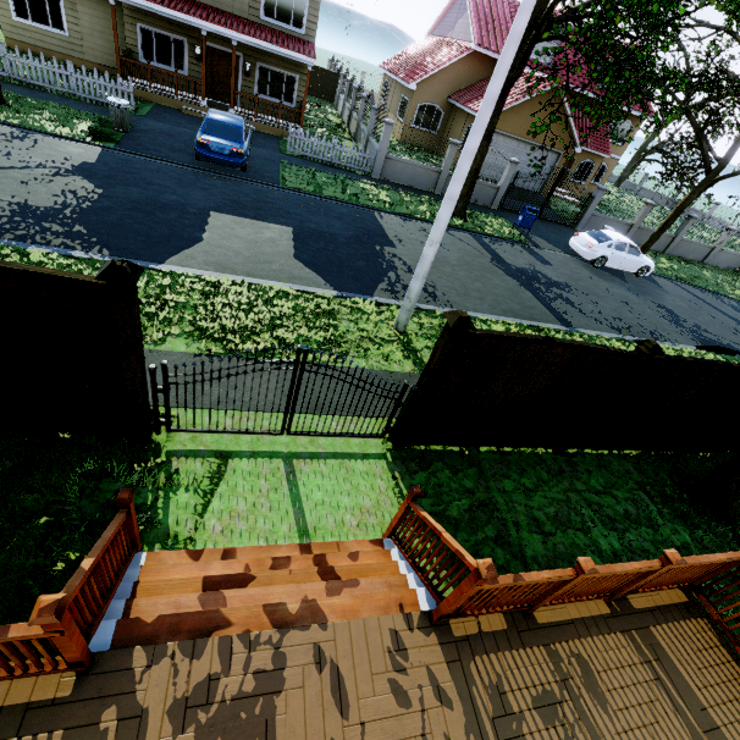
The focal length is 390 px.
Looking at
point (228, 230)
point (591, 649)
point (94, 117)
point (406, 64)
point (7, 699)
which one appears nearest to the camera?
point (7, 699)

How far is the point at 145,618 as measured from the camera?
3.27 m

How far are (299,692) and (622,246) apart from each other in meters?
21.0

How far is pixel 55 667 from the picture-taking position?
9.07 ft

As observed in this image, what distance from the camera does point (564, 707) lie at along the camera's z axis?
356 cm

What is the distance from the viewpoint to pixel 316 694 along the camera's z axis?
3174 mm

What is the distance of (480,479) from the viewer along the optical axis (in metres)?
6.38

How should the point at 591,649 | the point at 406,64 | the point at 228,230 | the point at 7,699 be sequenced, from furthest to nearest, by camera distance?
the point at 406,64
the point at 228,230
the point at 591,649
the point at 7,699

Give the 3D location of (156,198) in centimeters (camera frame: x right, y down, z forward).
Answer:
(-598, -483, 1100)

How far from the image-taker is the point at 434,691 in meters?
3.39

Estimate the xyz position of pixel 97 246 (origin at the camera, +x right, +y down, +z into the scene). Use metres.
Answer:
(-5.95, -2.71, 8.59)

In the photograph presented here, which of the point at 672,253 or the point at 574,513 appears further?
the point at 672,253

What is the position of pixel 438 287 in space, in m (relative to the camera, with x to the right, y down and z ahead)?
(2.10, -2.52, 11.78)

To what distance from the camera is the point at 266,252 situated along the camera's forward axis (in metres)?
10.5

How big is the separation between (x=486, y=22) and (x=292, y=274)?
26602mm

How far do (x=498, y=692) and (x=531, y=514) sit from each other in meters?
2.98

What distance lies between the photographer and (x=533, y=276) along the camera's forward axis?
14797 millimetres

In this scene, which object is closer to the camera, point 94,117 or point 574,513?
point 574,513

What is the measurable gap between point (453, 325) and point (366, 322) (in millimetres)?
4606

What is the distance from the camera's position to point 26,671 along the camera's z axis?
2711 mm

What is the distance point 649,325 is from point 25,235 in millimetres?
18670

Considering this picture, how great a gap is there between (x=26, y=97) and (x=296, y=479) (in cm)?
1767
